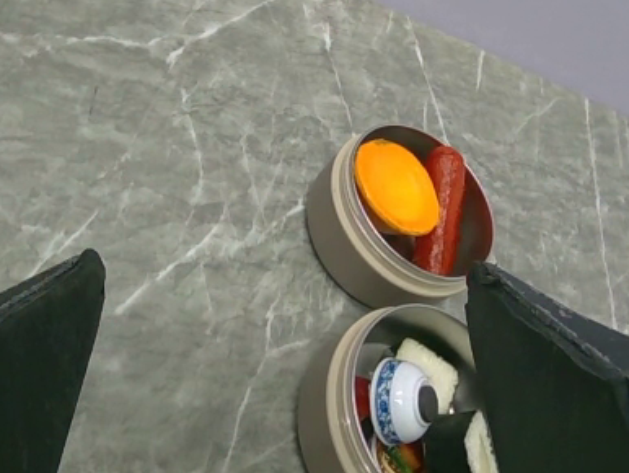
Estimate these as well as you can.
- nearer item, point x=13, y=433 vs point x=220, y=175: point x=13, y=433
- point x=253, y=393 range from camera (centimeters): 33.6
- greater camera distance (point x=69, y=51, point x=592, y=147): point x=592, y=147
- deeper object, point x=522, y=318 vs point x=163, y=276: point x=163, y=276
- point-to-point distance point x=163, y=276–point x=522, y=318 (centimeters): 25.7
